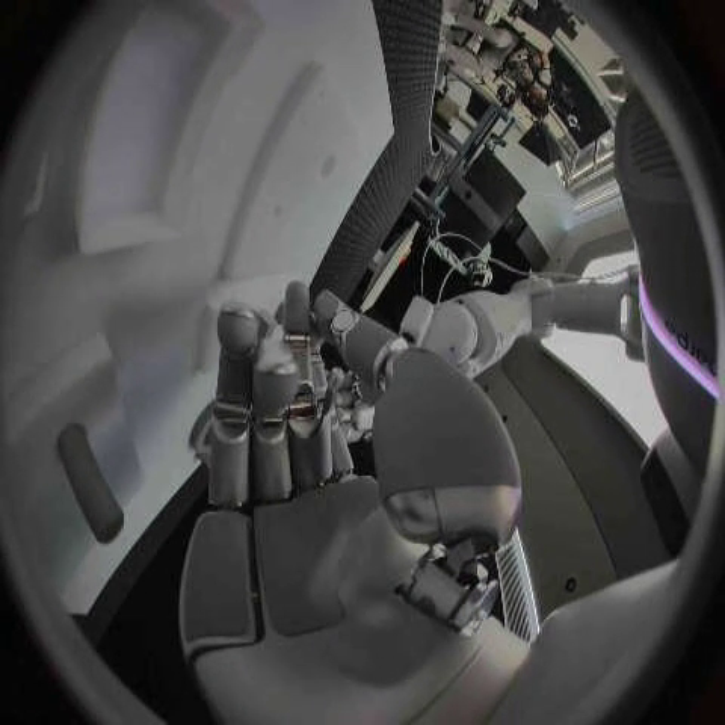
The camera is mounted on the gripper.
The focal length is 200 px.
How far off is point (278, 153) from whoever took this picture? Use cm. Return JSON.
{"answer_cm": 8.1}
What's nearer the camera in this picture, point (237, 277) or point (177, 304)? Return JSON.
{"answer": "point (177, 304)"}
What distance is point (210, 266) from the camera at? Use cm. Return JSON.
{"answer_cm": 9.2}
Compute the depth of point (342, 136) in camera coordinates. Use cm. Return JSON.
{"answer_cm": 11.2}
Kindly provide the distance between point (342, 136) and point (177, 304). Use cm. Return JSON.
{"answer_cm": 13.8}
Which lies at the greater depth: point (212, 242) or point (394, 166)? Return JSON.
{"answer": "point (394, 166)"}
